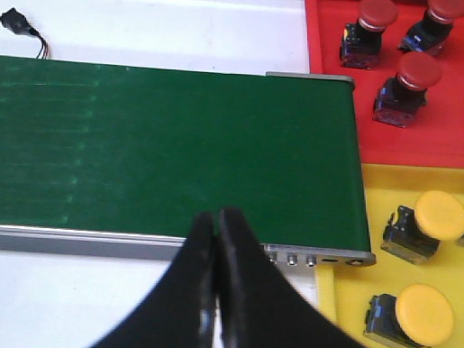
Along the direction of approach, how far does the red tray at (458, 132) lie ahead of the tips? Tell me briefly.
31.1 centimetres more.

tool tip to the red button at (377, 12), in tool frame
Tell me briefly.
Move 15.4 centimetres right, 2.3 centimetres up and 33.0 centimetres forward.

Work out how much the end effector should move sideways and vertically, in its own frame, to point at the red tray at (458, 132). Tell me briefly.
Move the gripper 24.2 centimetres right and 9.2 centimetres down.

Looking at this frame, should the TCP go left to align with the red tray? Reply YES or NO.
NO

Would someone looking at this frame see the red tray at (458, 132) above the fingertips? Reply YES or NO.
YES.

